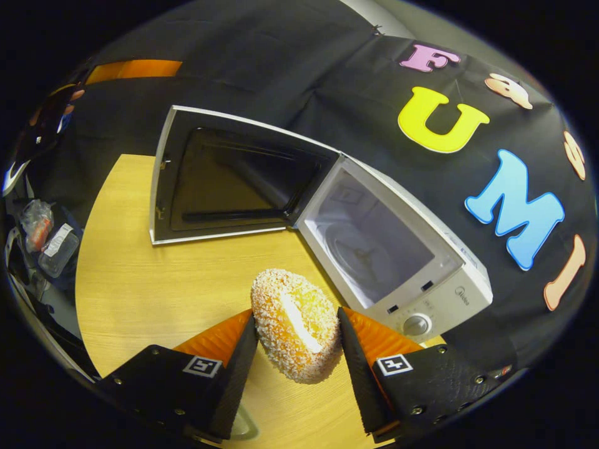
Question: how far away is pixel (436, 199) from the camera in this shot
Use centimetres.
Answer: About 54.8 centimetres

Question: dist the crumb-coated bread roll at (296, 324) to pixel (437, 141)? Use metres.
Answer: About 0.763 metres

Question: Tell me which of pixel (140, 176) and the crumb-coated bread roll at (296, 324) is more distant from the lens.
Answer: Pixel (140, 176)

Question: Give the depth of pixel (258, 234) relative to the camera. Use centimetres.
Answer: About 41.1 centimetres

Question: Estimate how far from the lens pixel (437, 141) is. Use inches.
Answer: About 20.7 inches

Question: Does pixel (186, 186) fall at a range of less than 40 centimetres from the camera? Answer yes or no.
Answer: Yes

